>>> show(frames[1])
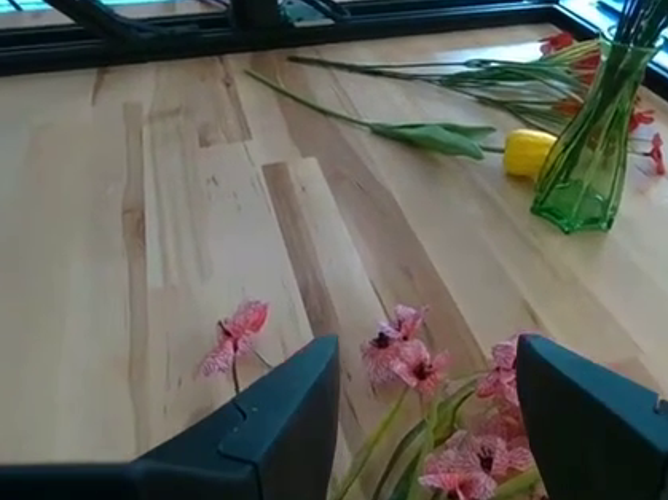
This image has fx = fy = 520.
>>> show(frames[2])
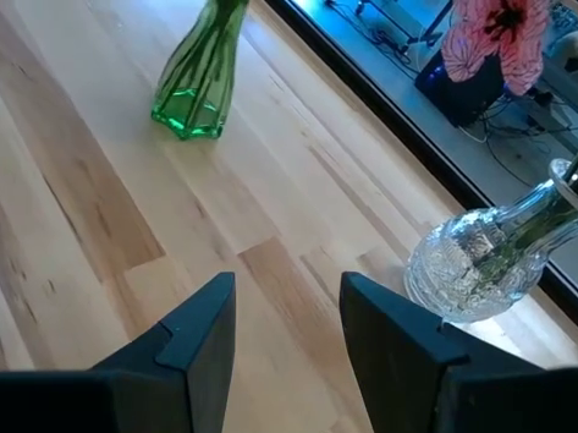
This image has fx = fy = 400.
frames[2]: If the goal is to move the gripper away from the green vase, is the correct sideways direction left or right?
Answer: Right
